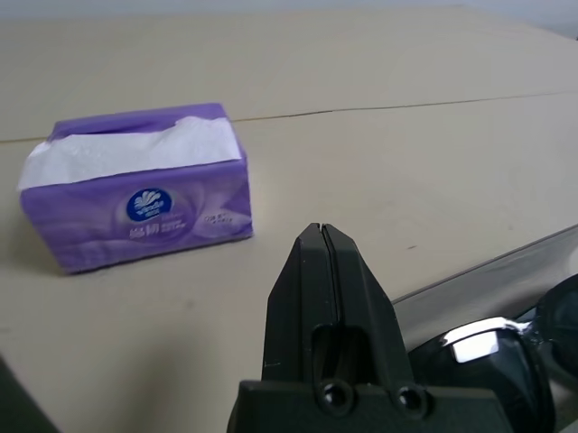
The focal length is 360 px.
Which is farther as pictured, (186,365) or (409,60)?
(409,60)

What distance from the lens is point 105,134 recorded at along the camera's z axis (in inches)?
8.59

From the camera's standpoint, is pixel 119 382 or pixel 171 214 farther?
pixel 171 214

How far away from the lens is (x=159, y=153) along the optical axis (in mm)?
205

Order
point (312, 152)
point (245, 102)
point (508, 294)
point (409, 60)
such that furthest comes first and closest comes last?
point (409, 60)
point (245, 102)
point (312, 152)
point (508, 294)

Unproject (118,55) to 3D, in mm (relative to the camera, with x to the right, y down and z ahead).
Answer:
(-253, -248, 526)

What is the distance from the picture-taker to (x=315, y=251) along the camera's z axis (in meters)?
0.095

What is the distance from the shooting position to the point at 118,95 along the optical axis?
0.421 metres

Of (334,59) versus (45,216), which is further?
(334,59)

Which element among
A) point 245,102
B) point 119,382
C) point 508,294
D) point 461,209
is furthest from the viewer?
point 245,102

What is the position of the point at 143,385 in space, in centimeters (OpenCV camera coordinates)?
(-7.1, 8.2, 17.4)

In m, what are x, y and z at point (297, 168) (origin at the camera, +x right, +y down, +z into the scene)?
(0.009, -0.046, 0.314)

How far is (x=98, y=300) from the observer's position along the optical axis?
0.210 metres

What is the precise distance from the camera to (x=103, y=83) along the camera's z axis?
0.445m

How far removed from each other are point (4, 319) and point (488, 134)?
1.397ft

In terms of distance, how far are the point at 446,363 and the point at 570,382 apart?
0.075 meters

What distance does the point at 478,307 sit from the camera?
205 mm

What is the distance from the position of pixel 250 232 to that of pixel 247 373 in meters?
0.096

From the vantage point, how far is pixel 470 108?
0.405m

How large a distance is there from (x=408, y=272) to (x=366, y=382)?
0.170 metres

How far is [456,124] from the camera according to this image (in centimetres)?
37.8

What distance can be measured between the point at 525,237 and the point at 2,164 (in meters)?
0.430

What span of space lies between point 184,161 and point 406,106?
30.1cm
